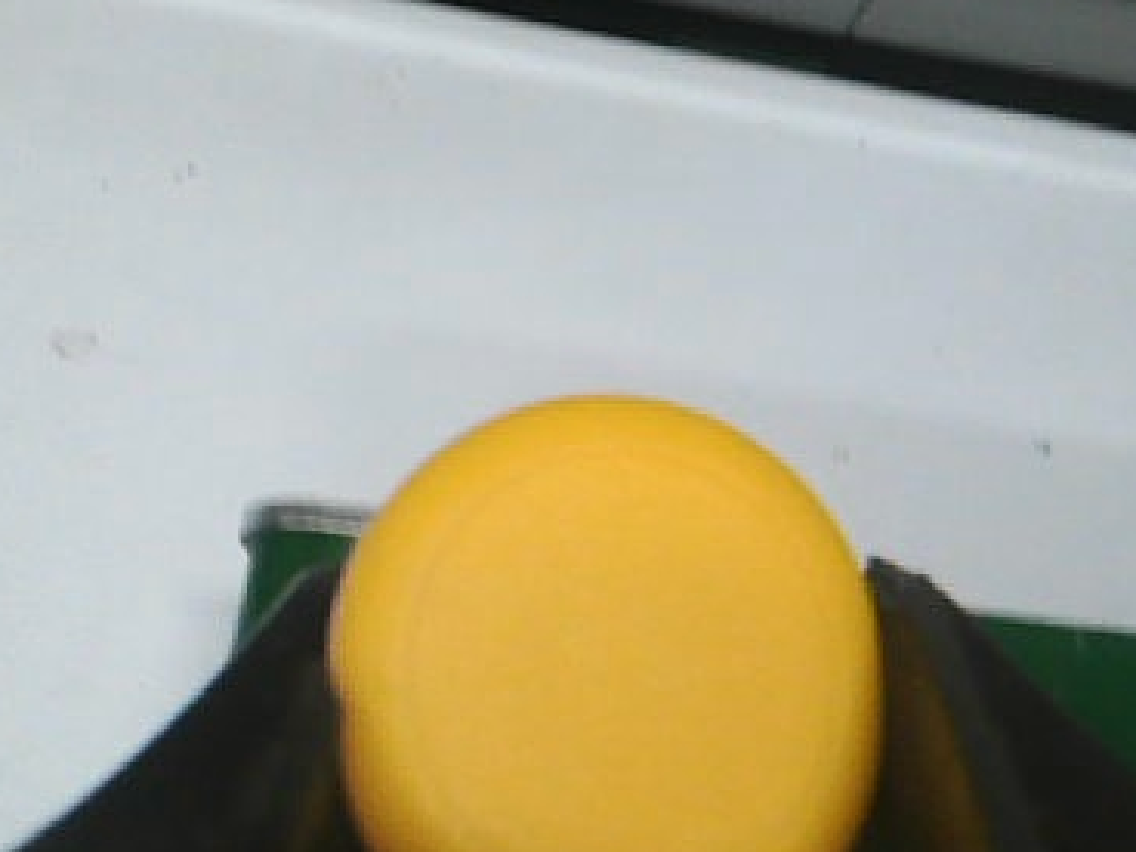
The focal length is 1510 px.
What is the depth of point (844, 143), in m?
0.410
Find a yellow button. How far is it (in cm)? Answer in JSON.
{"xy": [612, 680], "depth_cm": 10.2}
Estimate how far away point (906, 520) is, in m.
0.359
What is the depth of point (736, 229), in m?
0.389
